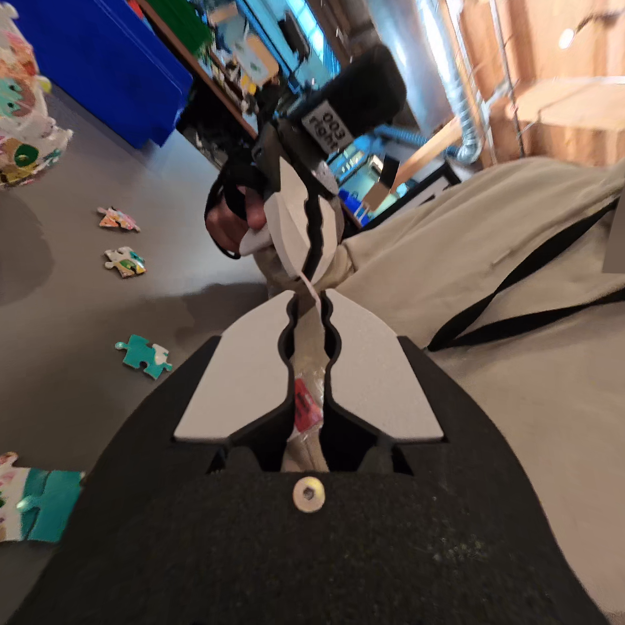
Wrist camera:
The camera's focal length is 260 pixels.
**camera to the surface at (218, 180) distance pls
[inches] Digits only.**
9.3

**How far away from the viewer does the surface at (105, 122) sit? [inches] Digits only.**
13.4

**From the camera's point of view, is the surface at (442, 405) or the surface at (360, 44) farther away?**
surface at (360, 44)

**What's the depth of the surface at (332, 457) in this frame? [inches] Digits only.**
9.9

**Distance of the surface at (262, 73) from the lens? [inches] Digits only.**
79.6

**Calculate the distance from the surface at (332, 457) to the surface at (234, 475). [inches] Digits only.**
9.0

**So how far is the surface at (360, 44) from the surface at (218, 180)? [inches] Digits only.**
263.1

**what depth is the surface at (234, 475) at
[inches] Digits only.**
2.0

